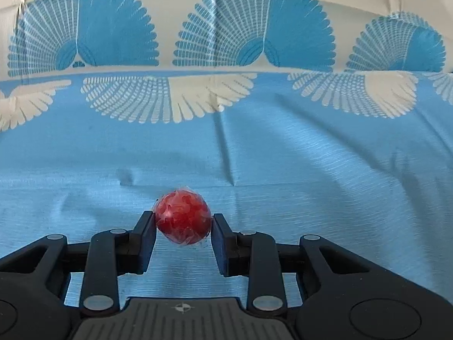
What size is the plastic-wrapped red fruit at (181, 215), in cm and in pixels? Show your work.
Physical size ≈ 2.6 cm
Endpoints: (168, 193), (197, 241)
Size in the image = √((197 - 168)² + (241 - 193)²) = 56 px
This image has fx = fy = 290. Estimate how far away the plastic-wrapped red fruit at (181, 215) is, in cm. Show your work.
Distance = focal length · physical size / size in the image = 290 · 2.6 / 56 = 13.5 cm
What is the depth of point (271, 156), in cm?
27.7
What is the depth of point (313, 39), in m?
0.409
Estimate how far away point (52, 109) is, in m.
0.385
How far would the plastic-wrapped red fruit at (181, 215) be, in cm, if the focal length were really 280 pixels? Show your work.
Distance = focal length · physical size / size in the image = 280 · 2.6 / 56 = 13.0 cm
